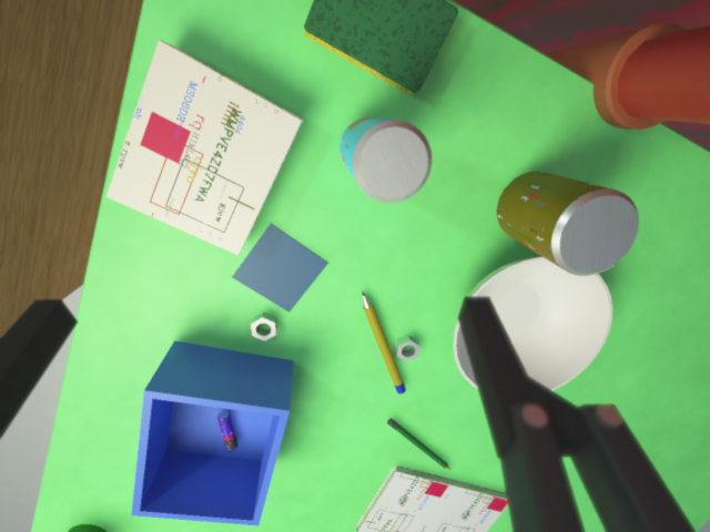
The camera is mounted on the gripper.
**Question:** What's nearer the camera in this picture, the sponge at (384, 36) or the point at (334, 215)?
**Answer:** The sponge at (384, 36)

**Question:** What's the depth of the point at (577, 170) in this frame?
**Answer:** About 400 millimeters

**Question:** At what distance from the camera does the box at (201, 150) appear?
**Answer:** About 320 millimeters

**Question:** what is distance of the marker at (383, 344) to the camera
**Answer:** About 442 millimeters

